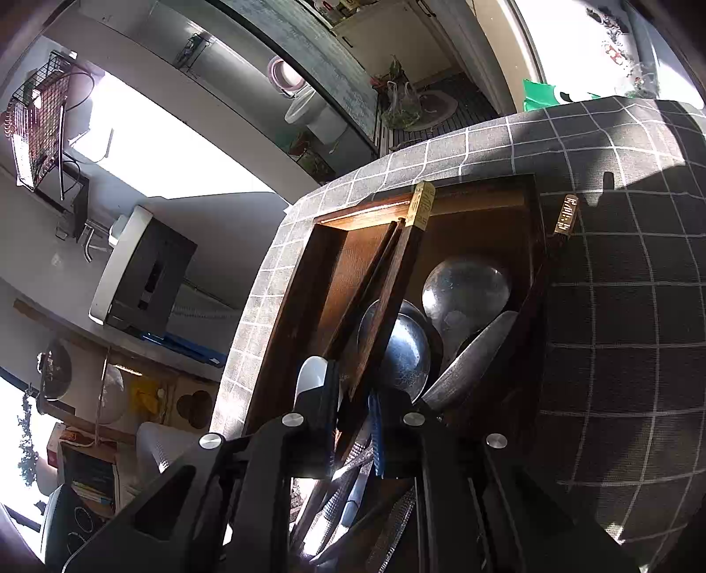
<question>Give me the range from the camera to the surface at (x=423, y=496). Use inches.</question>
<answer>1.9 inches</answer>
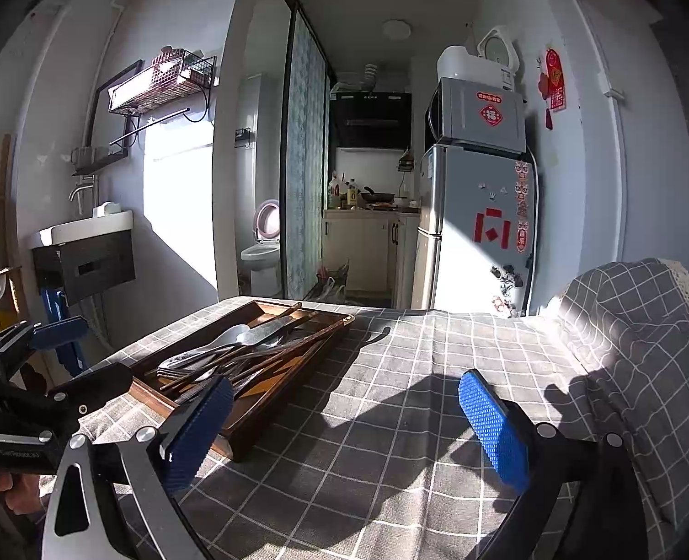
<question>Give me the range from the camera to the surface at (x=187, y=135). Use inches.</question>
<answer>26.6 inches</answer>
